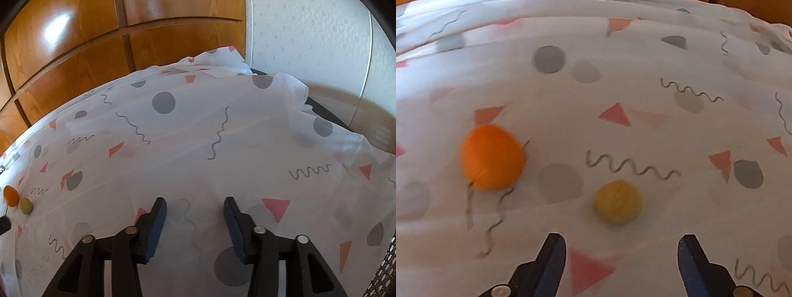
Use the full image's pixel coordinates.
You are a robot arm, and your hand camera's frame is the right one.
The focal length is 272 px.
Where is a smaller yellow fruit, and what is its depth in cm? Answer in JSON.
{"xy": [617, 203], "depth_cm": 14.8}
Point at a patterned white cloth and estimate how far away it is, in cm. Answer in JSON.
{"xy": [667, 144], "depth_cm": 20.7}
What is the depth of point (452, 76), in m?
0.192
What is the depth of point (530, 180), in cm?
16.5
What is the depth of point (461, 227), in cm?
13.6
